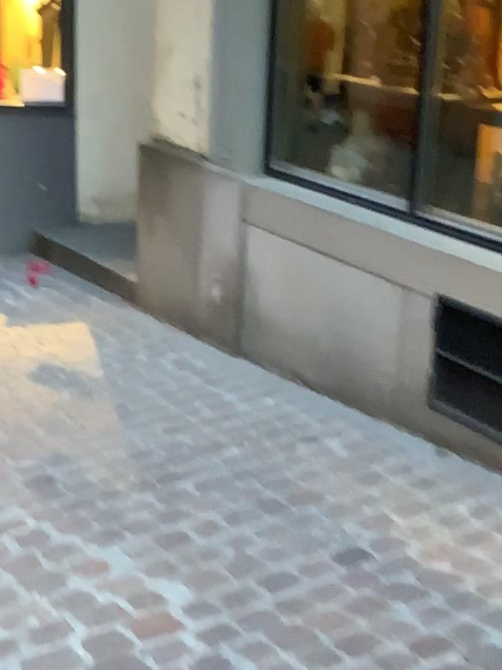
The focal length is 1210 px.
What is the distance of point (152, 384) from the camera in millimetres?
4141

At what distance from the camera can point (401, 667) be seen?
236 centimetres

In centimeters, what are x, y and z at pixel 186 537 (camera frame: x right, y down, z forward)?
(-16, 48, 296)

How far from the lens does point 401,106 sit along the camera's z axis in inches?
153

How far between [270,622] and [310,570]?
0.25m

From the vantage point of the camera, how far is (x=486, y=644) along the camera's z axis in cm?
244

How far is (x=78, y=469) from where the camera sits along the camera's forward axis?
3409 mm

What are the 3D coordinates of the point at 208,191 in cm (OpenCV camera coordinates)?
(-16, -53, 446)

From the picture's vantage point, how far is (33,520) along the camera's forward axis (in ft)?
10.1

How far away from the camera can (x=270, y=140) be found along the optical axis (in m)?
4.28

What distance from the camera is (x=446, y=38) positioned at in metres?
3.97

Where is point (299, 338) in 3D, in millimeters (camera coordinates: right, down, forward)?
(163, 12, 4076)

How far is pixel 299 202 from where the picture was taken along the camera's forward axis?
401 cm
